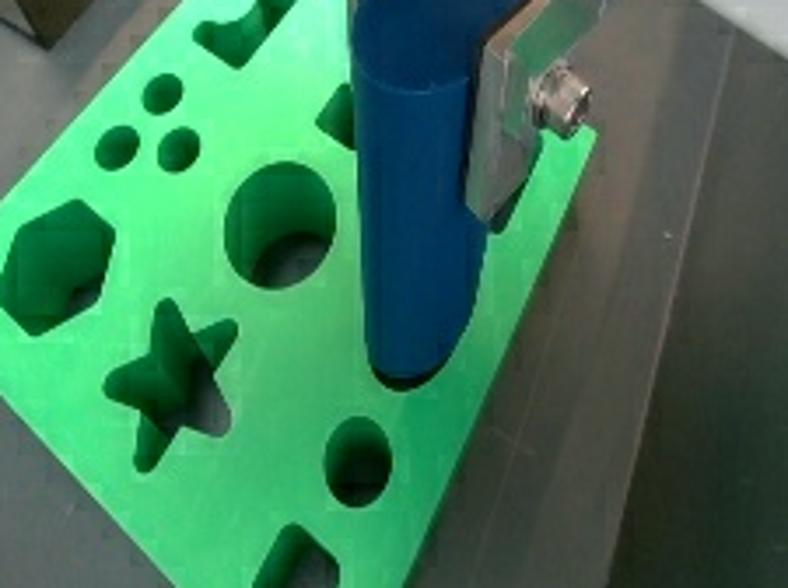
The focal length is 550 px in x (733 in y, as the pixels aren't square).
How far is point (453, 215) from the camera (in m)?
0.140
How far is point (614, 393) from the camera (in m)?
0.275
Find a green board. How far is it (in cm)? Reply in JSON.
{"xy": [138, 302], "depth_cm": 24.0}
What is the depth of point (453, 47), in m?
0.121
